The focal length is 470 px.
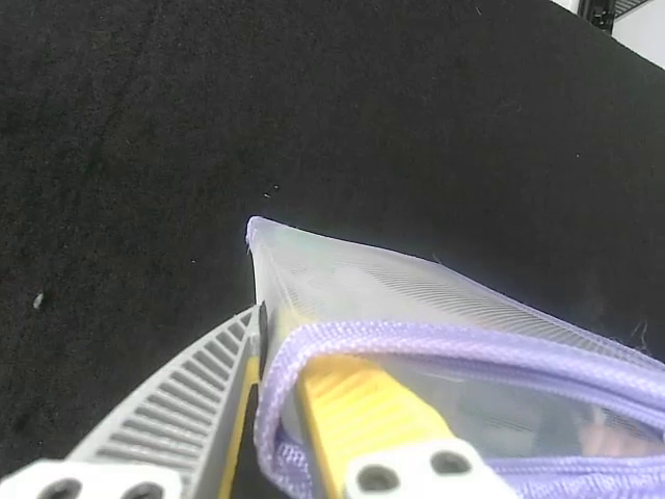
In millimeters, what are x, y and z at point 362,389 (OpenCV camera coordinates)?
(8, 30, 96)

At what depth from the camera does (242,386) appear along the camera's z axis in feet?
0.36

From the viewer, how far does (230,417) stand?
0.327 feet

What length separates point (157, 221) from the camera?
27.9cm

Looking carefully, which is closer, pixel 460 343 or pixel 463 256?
pixel 460 343

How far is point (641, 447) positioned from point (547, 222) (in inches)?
10.15

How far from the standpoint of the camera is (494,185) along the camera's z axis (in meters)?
0.34

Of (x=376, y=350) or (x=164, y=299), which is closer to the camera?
(x=376, y=350)

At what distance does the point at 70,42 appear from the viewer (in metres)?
0.28

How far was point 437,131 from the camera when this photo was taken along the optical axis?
33.1 cm

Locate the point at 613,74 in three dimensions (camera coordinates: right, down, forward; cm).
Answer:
(23.1, -13.4, 37.4)

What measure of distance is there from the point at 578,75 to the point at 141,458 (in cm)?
40.2

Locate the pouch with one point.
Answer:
[416, 301]

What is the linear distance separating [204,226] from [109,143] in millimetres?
72

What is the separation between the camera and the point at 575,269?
0.35m

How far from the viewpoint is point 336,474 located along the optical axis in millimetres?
75

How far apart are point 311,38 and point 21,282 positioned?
0.23 meters

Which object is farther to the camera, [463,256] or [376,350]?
[463,256]
